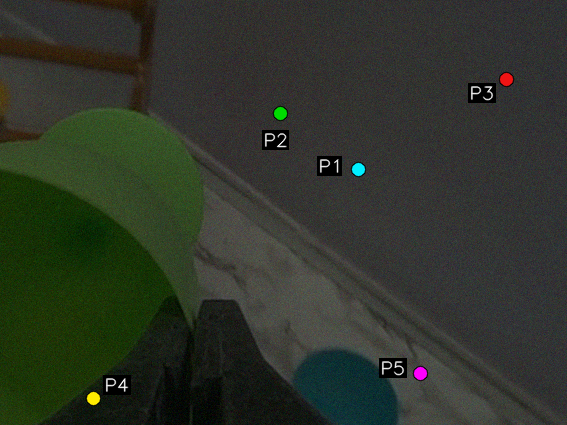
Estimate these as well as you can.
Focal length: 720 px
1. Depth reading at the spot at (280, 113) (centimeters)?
77.0 centimeters
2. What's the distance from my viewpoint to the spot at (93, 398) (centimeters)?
9.0 centimeters
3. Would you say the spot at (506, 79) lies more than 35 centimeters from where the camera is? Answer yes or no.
yes
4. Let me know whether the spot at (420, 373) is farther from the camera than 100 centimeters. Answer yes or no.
no
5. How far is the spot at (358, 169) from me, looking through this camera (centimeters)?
74.5 centimeters
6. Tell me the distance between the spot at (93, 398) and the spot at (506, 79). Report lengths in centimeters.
55.9 centimeters
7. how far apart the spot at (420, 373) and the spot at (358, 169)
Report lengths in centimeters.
21.8 centimeters
